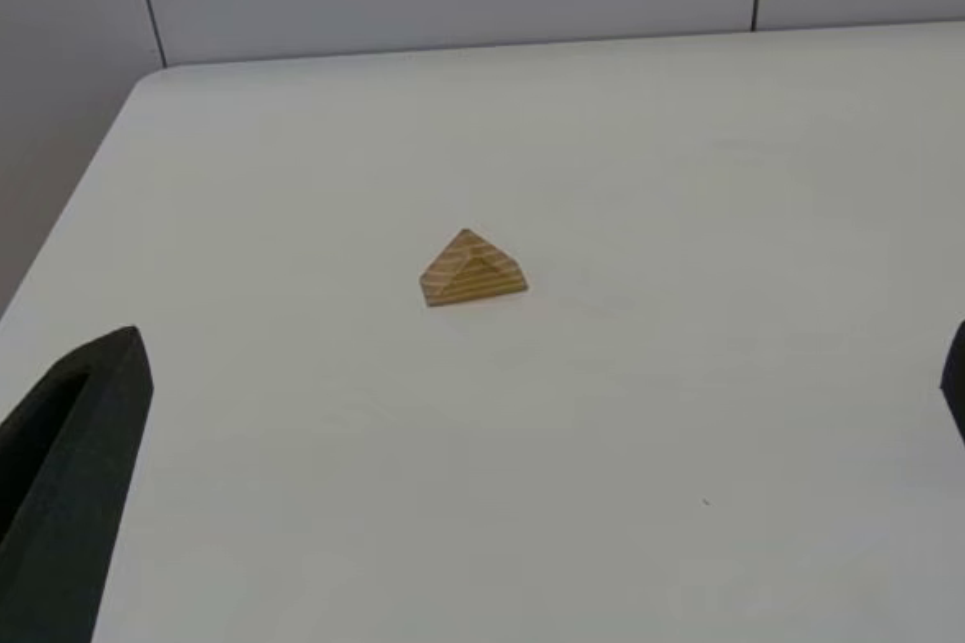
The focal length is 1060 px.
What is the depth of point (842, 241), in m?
0.52
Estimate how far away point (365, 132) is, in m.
0.63
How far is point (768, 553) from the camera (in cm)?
37.5
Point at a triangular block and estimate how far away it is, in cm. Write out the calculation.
Position in the image: (473, 271)
Endpoints: (423, 272), (511, 257)
Size in the image = sqrt((511 - 423)**2 + (272 - 257)**2) = 89 px
Actual size ~ 4.2 cm
Distance = focal length * actual size / size in the image = 1060 * 4.2 / 89 = 50.0 cm
